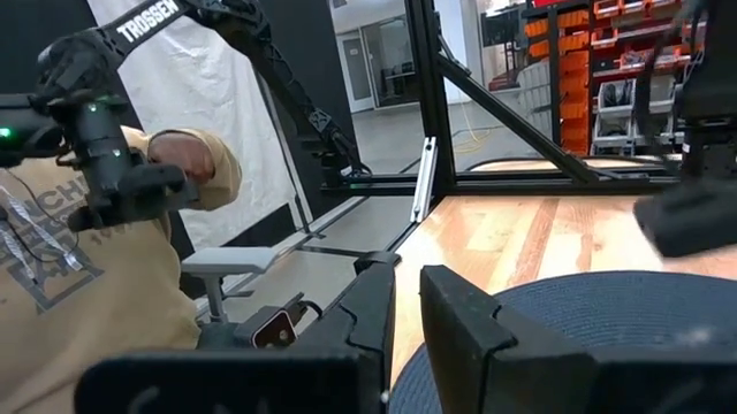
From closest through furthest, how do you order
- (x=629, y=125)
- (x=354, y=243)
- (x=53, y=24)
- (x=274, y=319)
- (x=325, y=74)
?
(x=274, y=319) → (x=53, y=24) → (x=629, y=125) → (x=354, y=243) → (x=325, y=74)

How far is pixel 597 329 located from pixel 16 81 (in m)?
2.077

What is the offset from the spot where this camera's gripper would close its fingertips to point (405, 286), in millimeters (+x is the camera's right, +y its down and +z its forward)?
(30, 72, 317)

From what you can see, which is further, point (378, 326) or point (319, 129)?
point (319, 129)

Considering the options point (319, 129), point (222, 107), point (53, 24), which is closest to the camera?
point (319, 129)

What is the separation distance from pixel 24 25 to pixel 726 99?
217.7cm

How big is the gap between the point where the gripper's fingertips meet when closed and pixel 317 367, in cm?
7.7

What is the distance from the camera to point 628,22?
5.984 ft

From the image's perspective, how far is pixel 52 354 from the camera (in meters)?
0.488

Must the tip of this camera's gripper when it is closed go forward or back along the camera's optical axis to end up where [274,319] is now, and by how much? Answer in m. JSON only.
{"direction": "forward", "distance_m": 0.222}

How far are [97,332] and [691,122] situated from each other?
0.845 meters

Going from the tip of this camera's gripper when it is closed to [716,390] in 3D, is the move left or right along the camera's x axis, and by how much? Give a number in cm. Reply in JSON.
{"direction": "right", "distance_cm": 2.2}

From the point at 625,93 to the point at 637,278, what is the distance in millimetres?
2103

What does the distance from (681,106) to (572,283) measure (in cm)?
28.0

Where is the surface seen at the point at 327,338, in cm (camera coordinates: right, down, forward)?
(-0.7, 2.1, 6.1)

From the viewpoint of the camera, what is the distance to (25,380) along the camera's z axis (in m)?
0.472

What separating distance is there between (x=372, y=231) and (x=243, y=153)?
1020mm

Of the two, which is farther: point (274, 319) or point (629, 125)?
point (629, 125)

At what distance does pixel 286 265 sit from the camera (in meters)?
2.457

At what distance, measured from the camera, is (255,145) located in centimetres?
247.6

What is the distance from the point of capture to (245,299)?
2138 mm

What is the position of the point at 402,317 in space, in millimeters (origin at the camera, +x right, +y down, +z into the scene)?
(32, 111, 374)

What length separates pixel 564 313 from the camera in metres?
0.324

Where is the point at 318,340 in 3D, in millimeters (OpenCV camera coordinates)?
(-8, 22, 60)

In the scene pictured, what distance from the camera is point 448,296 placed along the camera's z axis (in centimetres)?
7.7

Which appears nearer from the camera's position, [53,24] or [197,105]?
[53,24]

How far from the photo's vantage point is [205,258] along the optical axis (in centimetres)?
95.5
